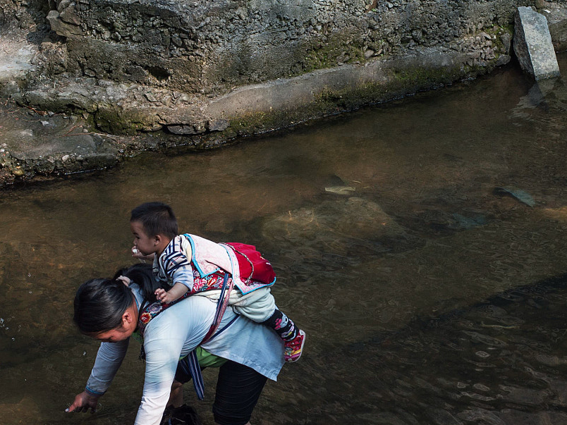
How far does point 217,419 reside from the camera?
407 centimetres

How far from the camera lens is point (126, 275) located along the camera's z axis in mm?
3812

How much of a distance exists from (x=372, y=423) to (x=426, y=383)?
342 mm

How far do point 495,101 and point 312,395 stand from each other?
3.23m

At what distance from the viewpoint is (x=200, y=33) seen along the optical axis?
6501 mm

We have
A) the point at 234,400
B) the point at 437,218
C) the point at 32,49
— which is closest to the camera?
the point at 234,400

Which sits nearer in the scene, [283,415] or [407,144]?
[283,415]

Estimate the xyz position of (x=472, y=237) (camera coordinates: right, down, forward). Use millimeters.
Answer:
(1023, 133, 5501)

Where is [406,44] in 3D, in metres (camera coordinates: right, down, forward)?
(0.86, -1.17, 7.14)

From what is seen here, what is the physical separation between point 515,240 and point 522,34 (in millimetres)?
2381

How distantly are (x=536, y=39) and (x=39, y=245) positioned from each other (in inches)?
149

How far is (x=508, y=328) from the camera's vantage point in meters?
4.76

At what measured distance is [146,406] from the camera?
365cm

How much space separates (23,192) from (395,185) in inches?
85.1

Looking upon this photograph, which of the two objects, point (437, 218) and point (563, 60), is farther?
point (563, 60)

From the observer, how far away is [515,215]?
223 inches

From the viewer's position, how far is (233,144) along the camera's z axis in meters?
6.59

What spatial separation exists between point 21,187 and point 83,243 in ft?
2.57

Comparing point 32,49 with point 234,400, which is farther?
point 32,49

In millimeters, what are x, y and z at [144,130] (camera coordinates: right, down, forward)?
(-856, -509, 6510)

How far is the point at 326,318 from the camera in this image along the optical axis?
16.3 ft

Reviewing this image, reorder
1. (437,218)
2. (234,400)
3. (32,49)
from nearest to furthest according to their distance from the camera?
1. (234,400)
2. (437,218)
3. (32,49)

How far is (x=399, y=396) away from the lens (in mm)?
4427
